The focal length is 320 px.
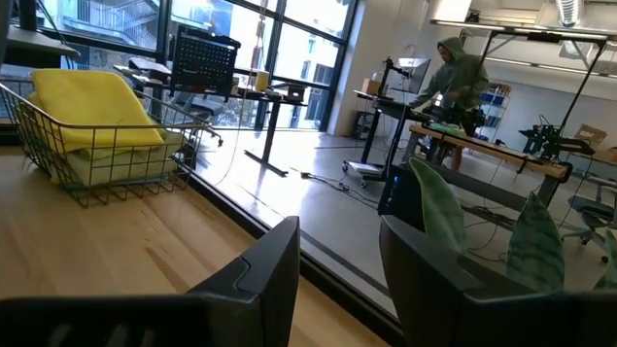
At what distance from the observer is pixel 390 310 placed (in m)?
0.38

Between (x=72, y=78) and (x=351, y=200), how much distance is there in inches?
112.54

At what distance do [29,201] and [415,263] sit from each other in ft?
1.71

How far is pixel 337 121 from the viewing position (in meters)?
5.24

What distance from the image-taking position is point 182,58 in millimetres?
2274

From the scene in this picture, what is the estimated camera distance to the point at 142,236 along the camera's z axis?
0.41 metres

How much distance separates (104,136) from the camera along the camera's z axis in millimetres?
472

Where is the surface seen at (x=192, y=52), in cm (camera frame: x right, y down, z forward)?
(-84.5, -88.1, 230.7)

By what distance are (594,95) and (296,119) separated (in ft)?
12.56

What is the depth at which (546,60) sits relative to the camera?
12.398 ft

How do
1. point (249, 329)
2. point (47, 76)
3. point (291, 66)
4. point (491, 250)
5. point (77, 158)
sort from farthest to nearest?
1. point (291, 66)
2. point (491, 250)
3. point (47, 76)
4. point (77, 158)
5. point (249, 329)

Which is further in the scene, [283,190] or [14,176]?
[283,190]

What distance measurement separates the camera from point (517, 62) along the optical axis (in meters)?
3.89

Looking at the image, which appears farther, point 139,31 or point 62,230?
point 139,31

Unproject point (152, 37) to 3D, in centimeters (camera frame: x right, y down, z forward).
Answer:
(-156.3, -135.9, 315.0)

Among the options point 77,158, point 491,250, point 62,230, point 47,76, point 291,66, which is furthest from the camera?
point 291,66

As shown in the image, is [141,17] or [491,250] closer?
[491,250]

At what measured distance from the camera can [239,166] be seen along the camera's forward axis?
3342 mm

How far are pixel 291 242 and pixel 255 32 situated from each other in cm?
429.8

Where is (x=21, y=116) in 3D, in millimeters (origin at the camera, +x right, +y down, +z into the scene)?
(-445, -89, 491)

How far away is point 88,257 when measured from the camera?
34.7 cm

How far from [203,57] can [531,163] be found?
2.71 metres

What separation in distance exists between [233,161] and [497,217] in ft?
9.29
